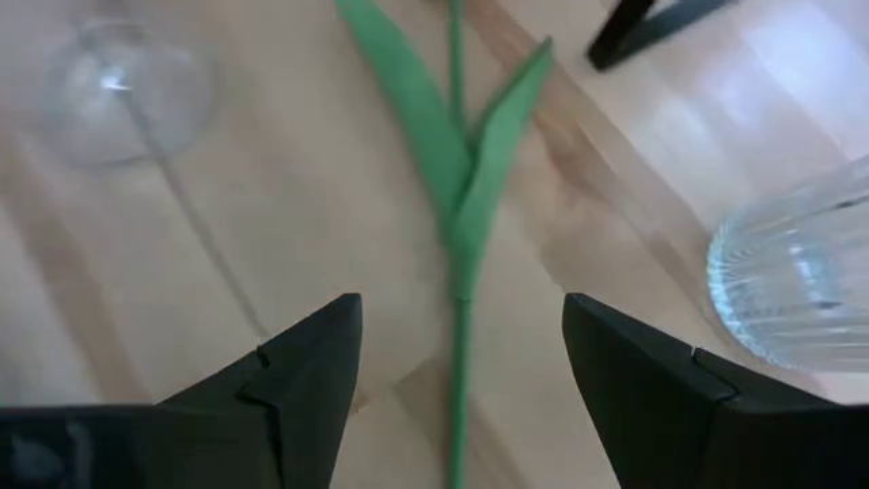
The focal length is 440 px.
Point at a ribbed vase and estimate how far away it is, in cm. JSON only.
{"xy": [801, 277], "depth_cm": 14.0}
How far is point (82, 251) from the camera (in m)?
0.133
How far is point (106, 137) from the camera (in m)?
0.143
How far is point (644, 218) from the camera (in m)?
0.155
